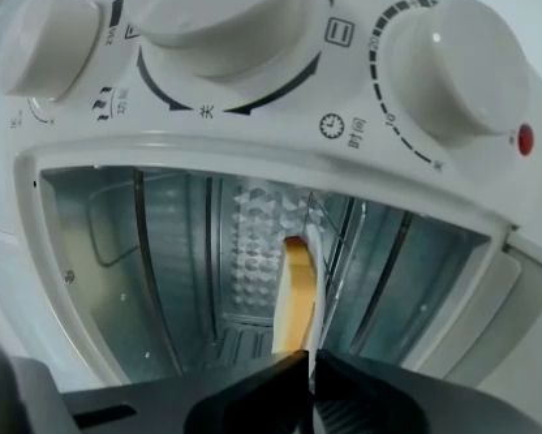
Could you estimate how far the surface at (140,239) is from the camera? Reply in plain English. The estimated depth of the surface at (140,239) from the camera is 14.7 cm.
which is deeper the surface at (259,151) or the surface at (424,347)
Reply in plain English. As for the surface at (259,151) and the surface at (424,347), the farther away is the surface at (424,347).
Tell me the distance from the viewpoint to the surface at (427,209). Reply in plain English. The z-distance from the camera to the surface at (427,209) is 5.7 cm.
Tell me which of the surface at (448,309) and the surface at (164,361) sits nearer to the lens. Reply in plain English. Comparing how far the surface at (448,309) and the surface at (164,361) are from the camera, the nearer is the surface at (448,309).
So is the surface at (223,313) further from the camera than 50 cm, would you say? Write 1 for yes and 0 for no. 0
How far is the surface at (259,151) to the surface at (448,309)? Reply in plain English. The direct distance between the surface at (259,151) and the surface at (448,309) works out to 12.2 cm.
